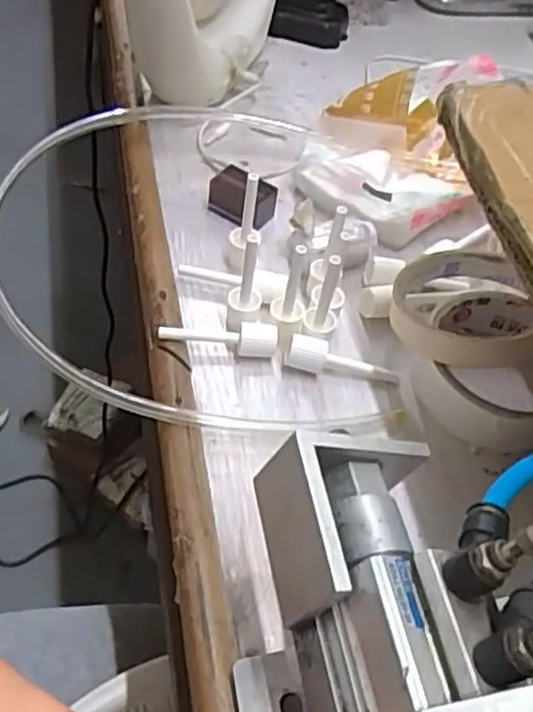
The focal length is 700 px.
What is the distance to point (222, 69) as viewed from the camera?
53.4cm

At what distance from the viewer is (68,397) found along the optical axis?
109.5 cm

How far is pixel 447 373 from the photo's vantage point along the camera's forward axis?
36.7 cm

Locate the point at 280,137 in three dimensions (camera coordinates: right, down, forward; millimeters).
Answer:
(8, -155, 516)

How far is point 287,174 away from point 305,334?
14.7cm

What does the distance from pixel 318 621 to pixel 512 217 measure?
0.551 ft

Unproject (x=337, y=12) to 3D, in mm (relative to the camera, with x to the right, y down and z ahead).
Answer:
(57, -285, 612)

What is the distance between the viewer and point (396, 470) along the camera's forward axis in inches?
11.03

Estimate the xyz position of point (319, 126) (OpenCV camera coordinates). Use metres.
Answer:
(0.035, -0.160, 0.508)

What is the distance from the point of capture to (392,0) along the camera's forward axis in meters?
0.673

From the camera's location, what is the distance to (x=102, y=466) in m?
1.074

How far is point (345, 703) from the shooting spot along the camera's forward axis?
0.714 ft

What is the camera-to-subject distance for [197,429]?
34.9 centimetres

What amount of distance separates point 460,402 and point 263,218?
181 millimetres

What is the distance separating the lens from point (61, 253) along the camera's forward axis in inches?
65.38

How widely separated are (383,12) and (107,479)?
73.9 centimetres
